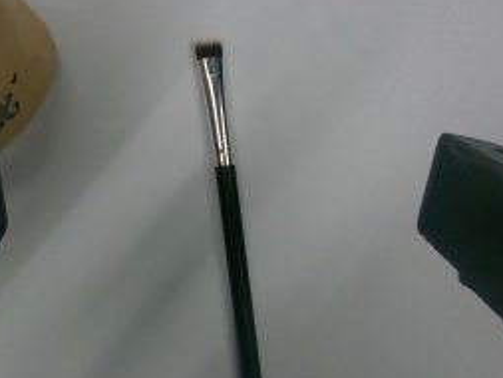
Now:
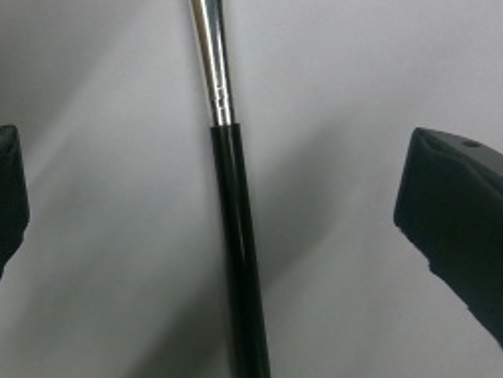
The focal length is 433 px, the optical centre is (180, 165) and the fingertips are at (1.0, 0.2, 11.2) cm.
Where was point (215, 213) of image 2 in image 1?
[218, 229]
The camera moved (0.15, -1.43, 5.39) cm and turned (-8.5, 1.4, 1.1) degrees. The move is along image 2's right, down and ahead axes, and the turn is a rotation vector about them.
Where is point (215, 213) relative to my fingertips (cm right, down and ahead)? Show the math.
In image 1: (218, 229)
Lens distortion: small
Corrected for the turn = (218, 229) rotated by (8.5, -1.4, -1.1) degrees = (208, 164)
Parallax in y = 164 - 213 = -49 px
Pixels from centre = 164 - 165 = -1 px
Depth = (focal length * move down - pixels from centre * move ahead) / parallax = (433 * (-1.43) - (-1) * 5.39) / (-49) = (-619.19 - (-5.39)) / (-49) = -613.8 / (-49) = 12.5 cm
Right of the camera = (x - centre x) * depth / focal length = (215 - 180) * 12.5 / 433 = 1.0 cm
Down from the camera = (y - centre y) * depth / focal length = (213 - 165) * 12.5 / 433 = 1.4 cm
Offset = (right, down, depth) - fingertips = (1.0, 1.4, 12.5) - (1.0, 0.2, 11.2) = (0.0, 1.2, 1.3) cm
Between the fingers? maybe
